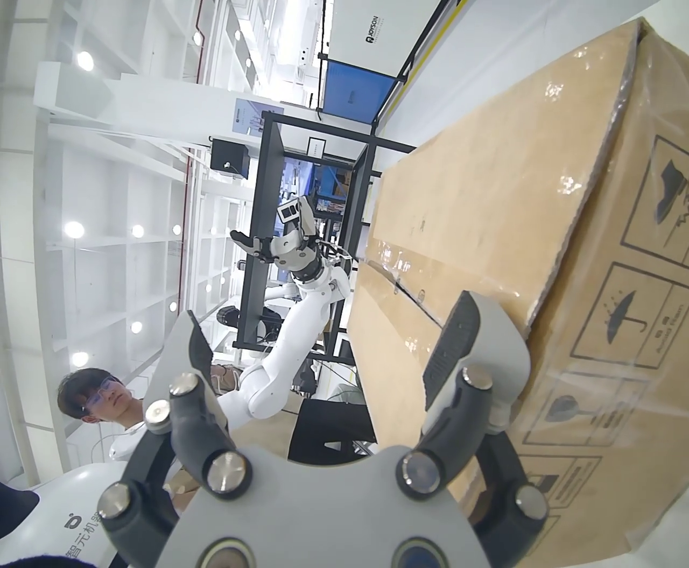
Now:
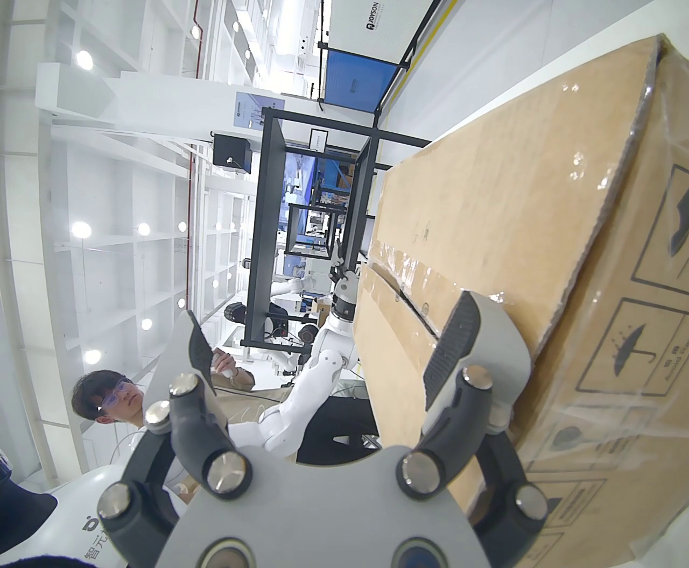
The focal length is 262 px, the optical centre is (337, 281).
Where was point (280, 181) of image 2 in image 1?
[277, 186]
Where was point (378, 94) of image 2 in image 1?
[375, 106]
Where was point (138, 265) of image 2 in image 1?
[130, 267]
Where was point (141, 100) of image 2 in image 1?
[141, 103]
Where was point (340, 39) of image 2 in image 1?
[340, 51]
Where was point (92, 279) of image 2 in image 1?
[82, 280]
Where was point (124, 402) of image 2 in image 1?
[109, 402]
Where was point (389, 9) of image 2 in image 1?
[389, 24]
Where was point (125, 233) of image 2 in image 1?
[119, 235]
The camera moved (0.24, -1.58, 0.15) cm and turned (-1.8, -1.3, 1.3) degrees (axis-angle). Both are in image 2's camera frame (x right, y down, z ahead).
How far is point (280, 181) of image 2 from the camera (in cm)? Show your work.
Same point in image 1: (277, 186)
Lens distortion: small
Without the rotation = (277, 186) rotated by (1.8, 1.3, -1.3) degrees = (280, 178)
Shift in y = 178 - 181 = -3 px, too small to triangulate
Depth ≈ 104.8 cm
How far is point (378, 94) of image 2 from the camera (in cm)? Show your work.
Same point in image 1: (375, 106)
Lens distortion: too large to triangulate
Depth ≈ 341.0 cm
